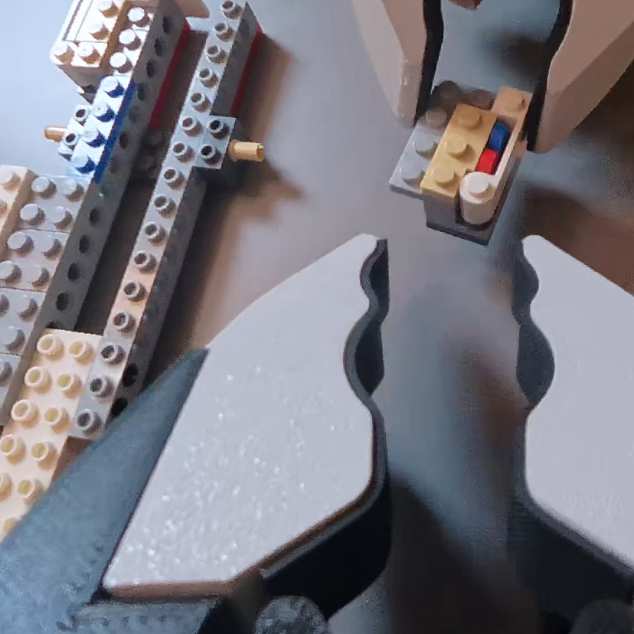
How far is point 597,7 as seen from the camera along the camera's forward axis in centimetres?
11.2

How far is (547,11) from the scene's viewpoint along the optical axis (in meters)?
0.17

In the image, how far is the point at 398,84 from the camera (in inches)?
5.37

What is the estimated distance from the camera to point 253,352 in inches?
3.85

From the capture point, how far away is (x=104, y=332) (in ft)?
0.54

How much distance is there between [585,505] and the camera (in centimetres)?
6.7

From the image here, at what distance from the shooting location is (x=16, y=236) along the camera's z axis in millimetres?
177

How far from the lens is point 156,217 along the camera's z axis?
0.17 m
